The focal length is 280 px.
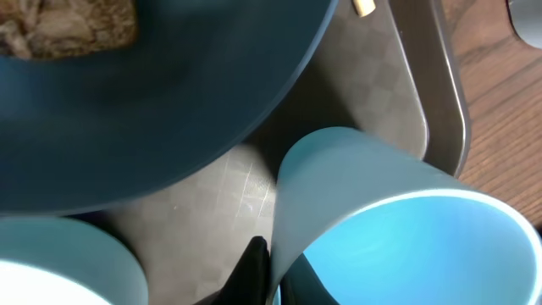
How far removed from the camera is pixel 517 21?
139mm

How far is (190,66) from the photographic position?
117mm

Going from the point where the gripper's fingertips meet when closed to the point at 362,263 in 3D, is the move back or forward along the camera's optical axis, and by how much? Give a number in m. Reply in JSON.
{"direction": "forward", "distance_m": 0.032}

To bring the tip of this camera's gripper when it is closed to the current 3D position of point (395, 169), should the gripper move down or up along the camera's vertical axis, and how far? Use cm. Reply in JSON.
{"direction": "up", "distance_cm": 2.9}

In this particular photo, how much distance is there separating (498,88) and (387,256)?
116 millimetres

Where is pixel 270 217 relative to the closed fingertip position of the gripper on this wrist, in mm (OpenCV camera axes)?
(-1, 3, 63)

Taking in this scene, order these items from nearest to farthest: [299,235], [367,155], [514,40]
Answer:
[299,235]
[367,155]
[514,40]

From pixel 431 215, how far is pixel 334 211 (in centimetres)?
6.4

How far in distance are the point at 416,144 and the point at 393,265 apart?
7.0 cm

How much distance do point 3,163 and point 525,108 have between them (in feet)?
0.835

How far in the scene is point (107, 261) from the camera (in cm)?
12.3

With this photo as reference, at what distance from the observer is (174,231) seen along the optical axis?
0.500 feet

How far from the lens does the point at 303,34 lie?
0.086 m

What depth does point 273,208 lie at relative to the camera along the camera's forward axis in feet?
0.513

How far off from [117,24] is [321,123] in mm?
97

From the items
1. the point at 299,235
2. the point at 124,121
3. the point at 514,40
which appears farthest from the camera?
the point at 514,40

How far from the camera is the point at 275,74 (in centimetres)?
9.0

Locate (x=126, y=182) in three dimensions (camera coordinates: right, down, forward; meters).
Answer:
(-0.050, 0.010, 0.094)

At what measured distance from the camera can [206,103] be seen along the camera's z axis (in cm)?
10.8

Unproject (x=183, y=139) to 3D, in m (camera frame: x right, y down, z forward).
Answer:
(-0.033, -0.005, 0.102)

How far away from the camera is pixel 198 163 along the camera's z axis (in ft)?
0.294

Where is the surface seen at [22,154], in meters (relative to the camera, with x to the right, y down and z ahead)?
(-0.095, 0.001, 0.103)

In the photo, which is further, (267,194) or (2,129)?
(267,194)

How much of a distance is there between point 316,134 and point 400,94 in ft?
0.162

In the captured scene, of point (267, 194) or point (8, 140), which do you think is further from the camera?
point (267, 194)

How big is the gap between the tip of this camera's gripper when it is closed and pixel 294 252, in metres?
0.029

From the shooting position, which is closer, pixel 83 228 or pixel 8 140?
pixel 8 140
